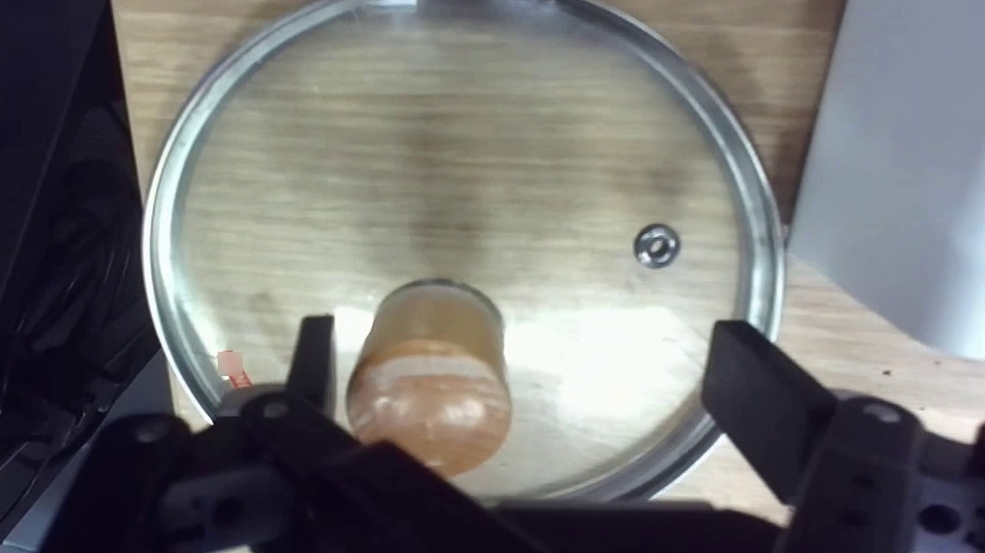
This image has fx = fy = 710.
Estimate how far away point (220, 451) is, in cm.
11.3
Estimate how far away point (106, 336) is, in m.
0.407
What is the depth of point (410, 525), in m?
0.084
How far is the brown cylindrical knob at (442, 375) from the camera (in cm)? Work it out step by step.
Physical size ≈ 3.3 cm
Edge pixels: (363, 346), (510, 401)
Size in pixels = √((510 − 363)² + (401 − 346)²) = 157 px
Distance from the camera = focal length × physical size ÷ size in pixels = 710 × 3.3 ÷ 157 = 14.9 cm
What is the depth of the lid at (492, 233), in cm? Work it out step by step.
Physical size ≈ 17.7 cm
Edge pixels: (169, 138), (777, 318)
Size in pixels = √((777 − 169)² + (318 − 138)²) = 634 px
Distance from the camera = focal length × physical size ÷ size in pixels = 710 × 17.7 ÷ 634 = 19.8 cm
